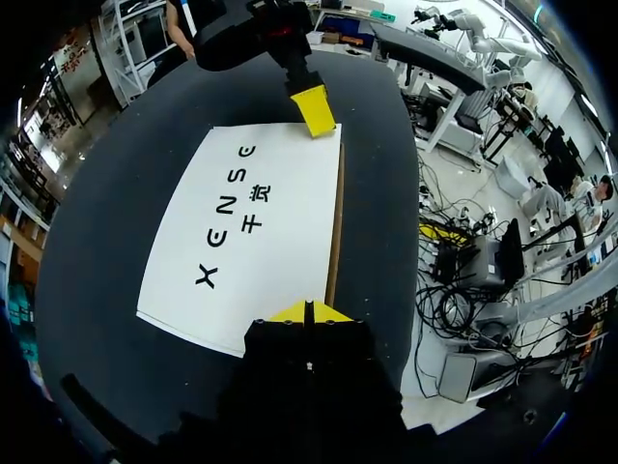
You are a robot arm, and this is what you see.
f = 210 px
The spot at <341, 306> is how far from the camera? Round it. about 16 centimeters
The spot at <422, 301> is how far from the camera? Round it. about 79 centimeters
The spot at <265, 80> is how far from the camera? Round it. about 31 centimeters
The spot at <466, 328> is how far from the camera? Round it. about 69 centimeters
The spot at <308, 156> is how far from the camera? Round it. about 16 centimeters
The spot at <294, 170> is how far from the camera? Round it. about 14 centimeters
